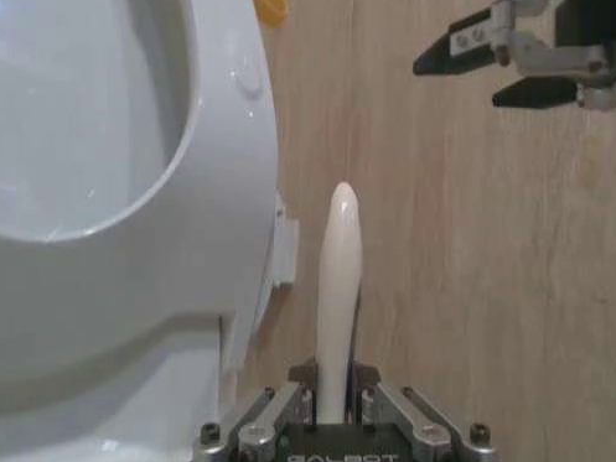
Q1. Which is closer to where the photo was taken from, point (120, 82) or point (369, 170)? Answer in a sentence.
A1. It looks like point (120, 82) is nearer.

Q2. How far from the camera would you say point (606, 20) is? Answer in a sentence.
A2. That's 8.0 in.

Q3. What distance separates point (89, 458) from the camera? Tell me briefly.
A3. Maybe 11.2 in.

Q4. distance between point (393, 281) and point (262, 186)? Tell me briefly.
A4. Close to 13.7 in.

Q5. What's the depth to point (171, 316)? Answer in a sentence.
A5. Point (171, 316) sits about 12.4 in away.

